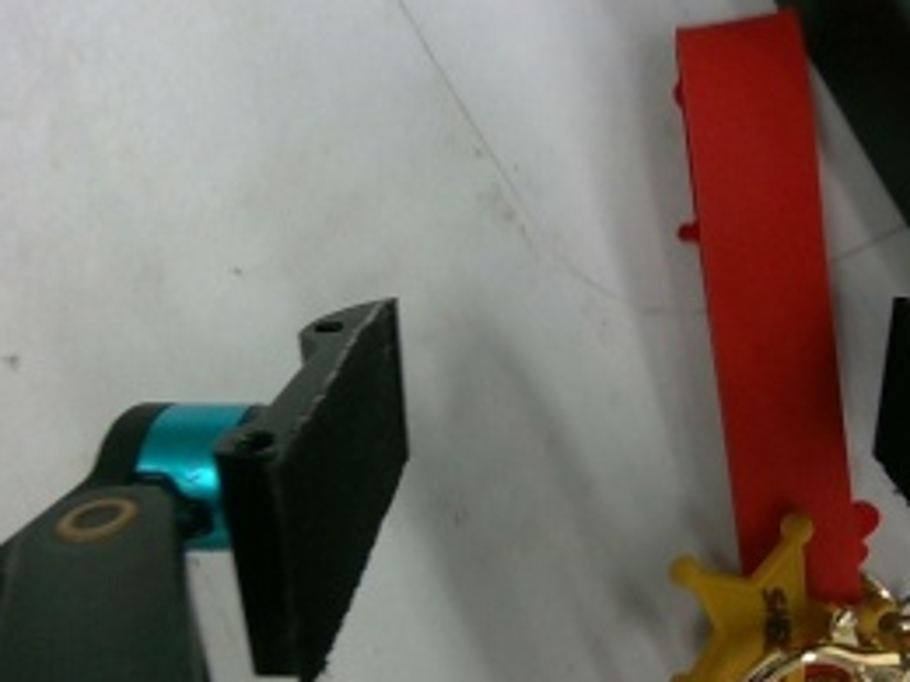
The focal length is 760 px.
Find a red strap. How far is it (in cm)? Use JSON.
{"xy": [740, 57], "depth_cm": 10.2}
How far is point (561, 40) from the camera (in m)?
0.112
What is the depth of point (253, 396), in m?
0.113
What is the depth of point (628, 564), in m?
0.109
